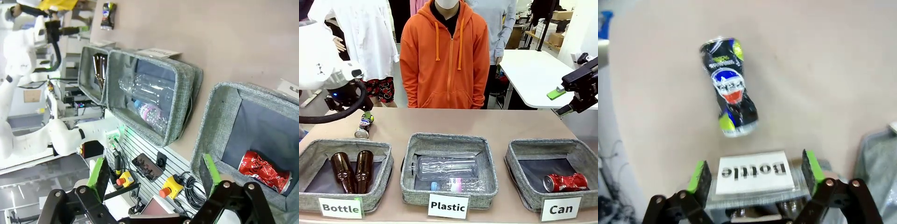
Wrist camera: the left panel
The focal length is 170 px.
Say the depth of the basket at pixel (210,135). (Unit: centimetres) Use a full sentence. Answer: In camera coordinates, the basket at pixel (210,135) has a depth of 37.3 cm.
Please verify whether the lens is less than 500 cm from the surface at (72,39). Answer: Yep
The surface at (97,215) from the basket at pixel (210,135), distance in centimetres? Reply in plain English. Answer: Straight-line distance, the surface at (97,215) to the basket at pixel (210,135): 34.1 cm.
what's the real distance the surface at (197,96) to the surface at (238,131)
(Unit: centimetres) Use a full sentence. Answer: The 3D distance between the surface at (197,96) and the surface at (238,131) comes to 13.9 cm.
How far off is the surface at (21,188) from the surface at (49,132) in centimetres? Reply in plain English. Answer: Straight-line distance, the surface at (49,132) to the surface at (21,188): 352.7 cm.
So how far away from us is the surface at (21,188) in this picture in centimetres? Use a full sentence. Answer: The surface at (21,188) has a depth from the camera of 278.1 cm.
what is distance of the surface at (97,215) to the camera
(Unit: centimetres) Use a full sentence. Answer: The range from the camera to the surface at (97,215) is 7.6 cm.
Pick the farther one: the surface at (49,214) or the surface at (49,132). Use a full sentence. Answer: Comparing how far the surface at (49,214) and the surface at (49,132) are from the camera, the farther is the surface at (49,132).
